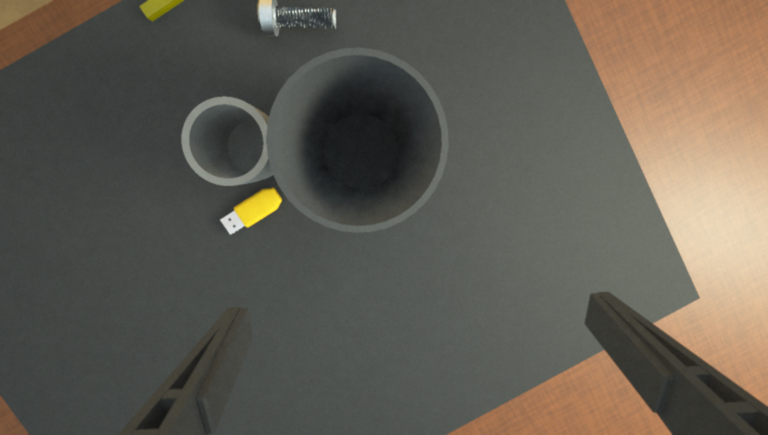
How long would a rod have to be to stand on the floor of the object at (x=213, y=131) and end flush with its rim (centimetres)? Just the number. 5.4
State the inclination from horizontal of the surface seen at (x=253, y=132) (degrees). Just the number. 0
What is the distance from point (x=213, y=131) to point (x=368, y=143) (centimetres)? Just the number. 9.6
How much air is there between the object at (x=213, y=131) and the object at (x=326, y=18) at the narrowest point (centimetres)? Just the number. 4.8
